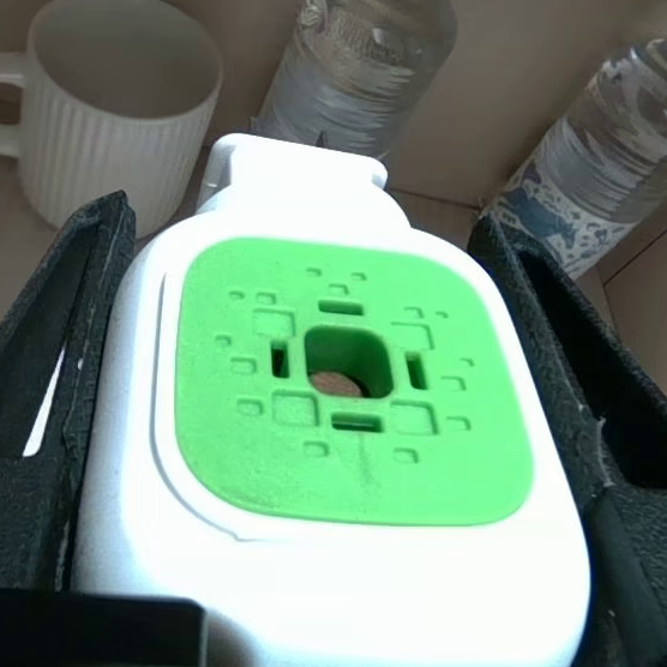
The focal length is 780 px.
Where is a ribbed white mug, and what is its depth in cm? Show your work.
Position in the image: (116, 72)
Opposite edges: (22, 184), (189, 17)
Size in pixels = sqrt((189 - 22)^2 + (184 - 17)^2) = 236 px
Real size ≈ 11.6 cm
Depth = focal length * real size / size in pixels = 780 * 11.6 / 236 = 38.3 cm
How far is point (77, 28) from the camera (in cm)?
36.7
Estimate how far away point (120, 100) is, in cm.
39.1
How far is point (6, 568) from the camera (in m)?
0.065
